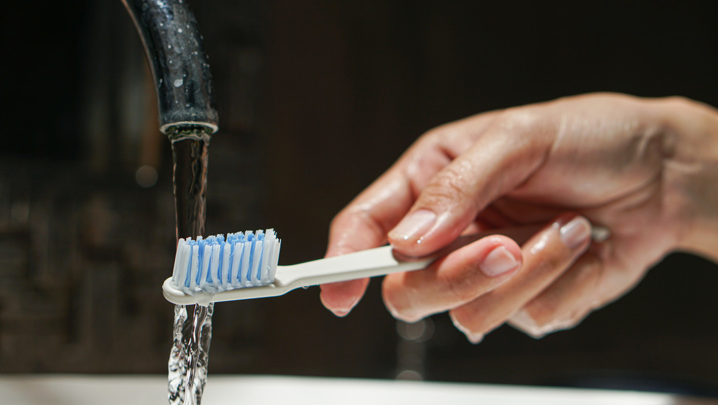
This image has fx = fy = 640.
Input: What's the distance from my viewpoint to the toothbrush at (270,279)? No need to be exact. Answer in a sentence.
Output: From the lens, the toothbrush at (270,279) is about 20 centimetres away.
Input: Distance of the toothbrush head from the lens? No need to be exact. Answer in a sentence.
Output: The toothbrush head is at a depth of 19 centimetres.
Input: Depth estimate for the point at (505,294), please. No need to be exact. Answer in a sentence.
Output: Relative to the camera, the point at (505,294) sits at a depth of 27 centimetres.
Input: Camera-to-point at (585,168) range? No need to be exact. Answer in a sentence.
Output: From the lens, the point at (585,168) is about 27 centimetres away.
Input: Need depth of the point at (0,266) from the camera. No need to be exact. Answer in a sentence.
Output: From where the picture was taken, the point at (0,266) is about 30 centimetres away.
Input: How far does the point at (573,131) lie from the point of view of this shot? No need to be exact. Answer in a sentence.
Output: The point at (573,131) sits 27 centimetres from the camera.
